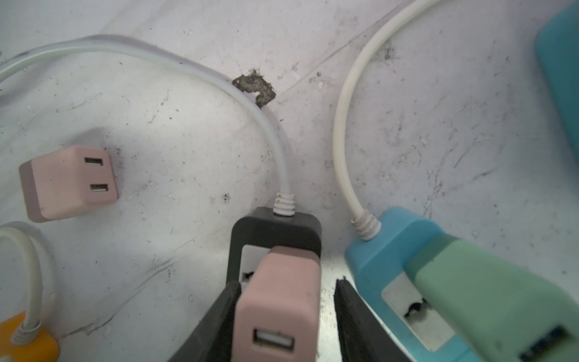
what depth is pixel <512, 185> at Around 117 millimeters
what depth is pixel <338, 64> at Around 133 millimeters
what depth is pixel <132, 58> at Around 156 millimeters
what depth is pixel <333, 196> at Around 132 millimeters
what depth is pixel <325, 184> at Around 133 millimeters
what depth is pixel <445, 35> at Around 123 millimeters
